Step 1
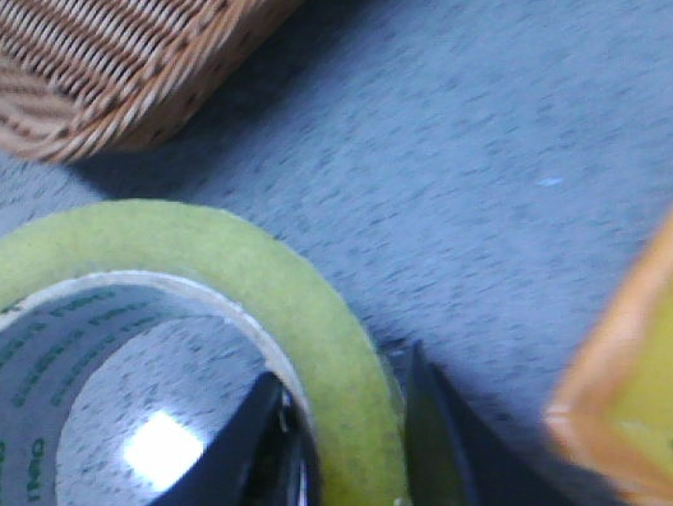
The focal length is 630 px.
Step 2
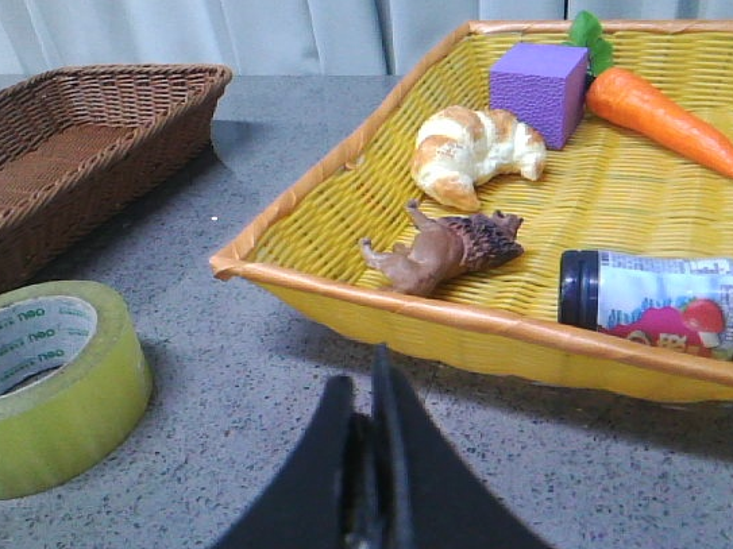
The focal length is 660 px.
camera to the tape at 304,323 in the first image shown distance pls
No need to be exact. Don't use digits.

Four inches.

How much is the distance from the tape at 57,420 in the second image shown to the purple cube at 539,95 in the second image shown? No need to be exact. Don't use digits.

Fifteen inches.

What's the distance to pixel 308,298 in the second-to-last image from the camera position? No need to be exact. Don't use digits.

Four inches.

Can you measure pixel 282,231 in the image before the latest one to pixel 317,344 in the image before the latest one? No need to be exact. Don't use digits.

Seven inches.

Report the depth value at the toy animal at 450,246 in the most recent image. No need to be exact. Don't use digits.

Fifteen inches.

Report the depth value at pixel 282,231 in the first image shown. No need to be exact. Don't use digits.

Eleven inches.

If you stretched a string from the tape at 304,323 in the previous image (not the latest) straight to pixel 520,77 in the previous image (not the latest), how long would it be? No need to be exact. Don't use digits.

Nine inches.

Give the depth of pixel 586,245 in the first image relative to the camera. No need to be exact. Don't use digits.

Ten inches.

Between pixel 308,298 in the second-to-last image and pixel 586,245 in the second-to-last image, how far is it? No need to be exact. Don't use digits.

Seven inches.

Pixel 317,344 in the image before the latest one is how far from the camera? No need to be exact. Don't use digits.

Four inches.

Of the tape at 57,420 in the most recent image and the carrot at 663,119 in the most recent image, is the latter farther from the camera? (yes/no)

Yes.

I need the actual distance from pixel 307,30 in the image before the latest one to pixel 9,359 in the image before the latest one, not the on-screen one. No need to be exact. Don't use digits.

Nine inches.

